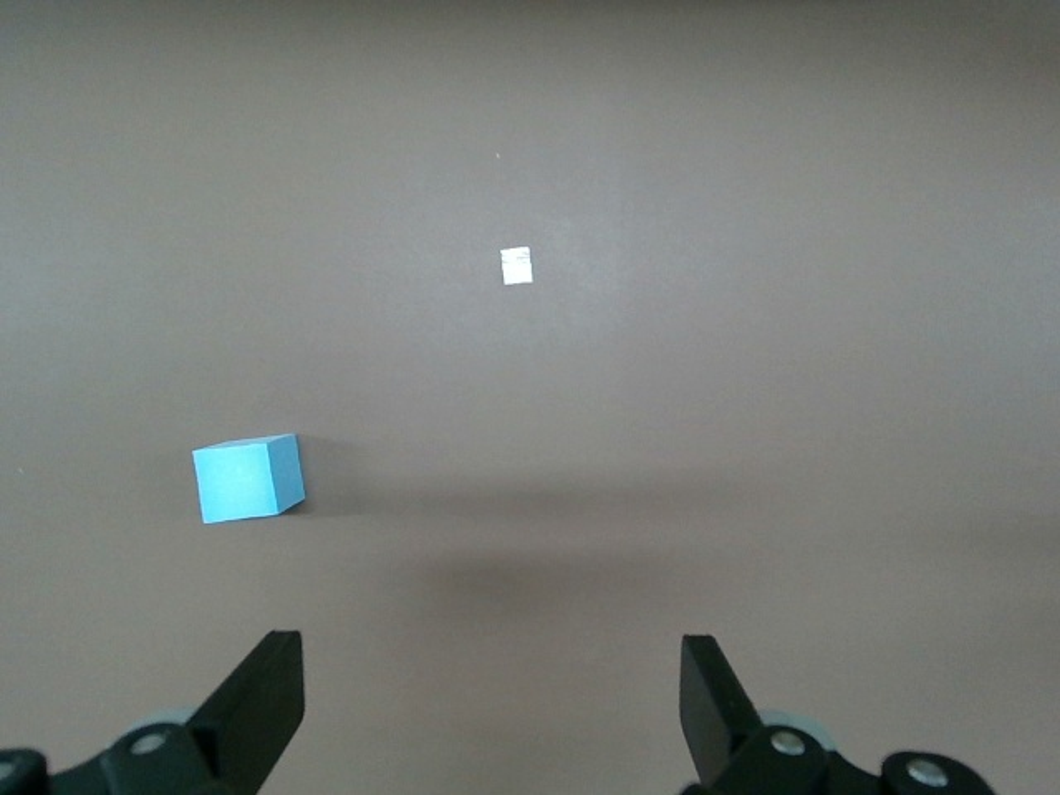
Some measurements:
Q1. Give me the range from the camera to the blue block. I need it in mm.
A1. The camera is 500mm from the blue block.

Q2. Planning a pinch grasp on the blue block: how wide is it? I need it in mm.
A2. Just about 79mm.

